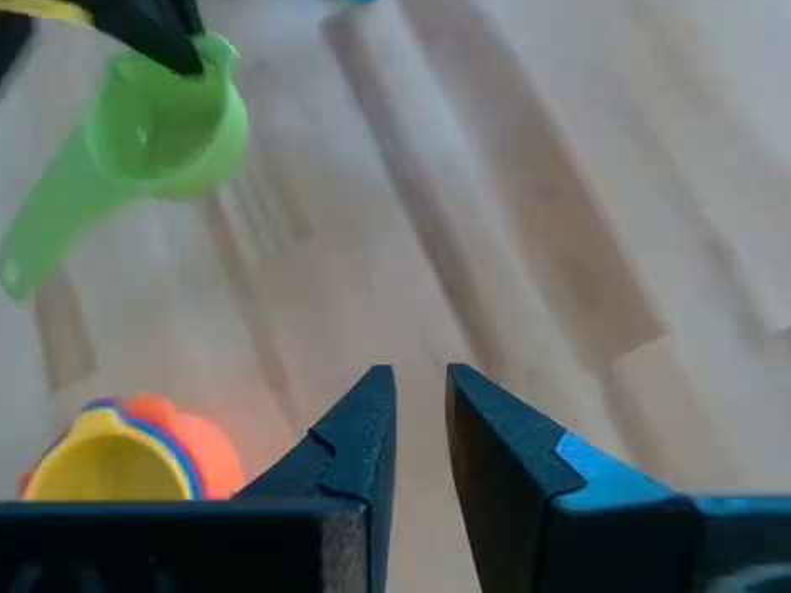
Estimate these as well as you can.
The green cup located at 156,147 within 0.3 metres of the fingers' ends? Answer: yes
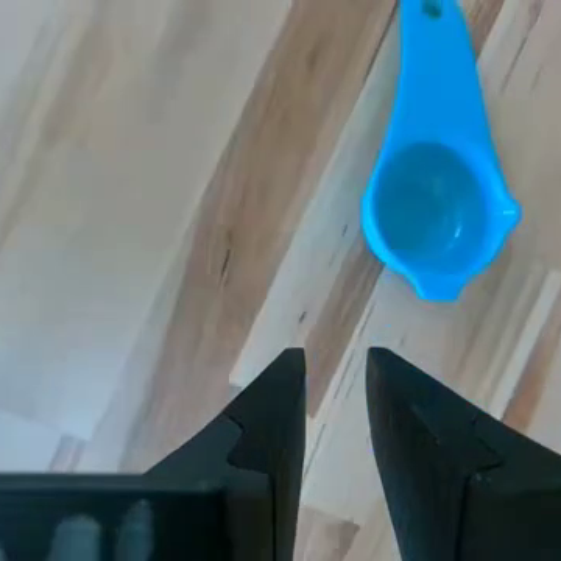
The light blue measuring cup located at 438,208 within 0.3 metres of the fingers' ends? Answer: yes
